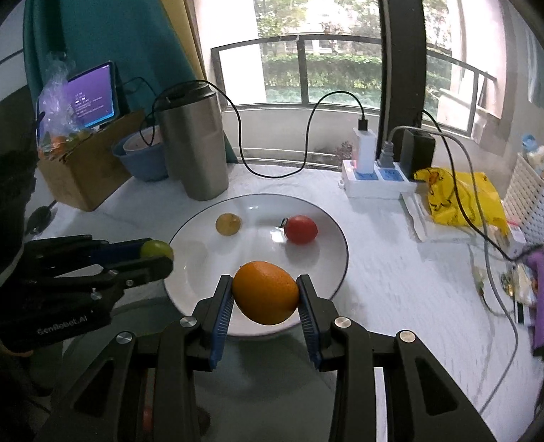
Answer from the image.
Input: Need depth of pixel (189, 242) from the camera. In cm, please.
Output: 23.0 cm.
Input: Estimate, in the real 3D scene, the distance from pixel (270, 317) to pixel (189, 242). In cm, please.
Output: It comes to 16.0 cm.
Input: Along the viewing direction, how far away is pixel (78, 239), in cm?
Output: Somewhere near 13.5 cm.
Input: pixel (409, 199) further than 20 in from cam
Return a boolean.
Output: False
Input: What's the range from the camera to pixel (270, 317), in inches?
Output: I'd estimate 3.9 in.
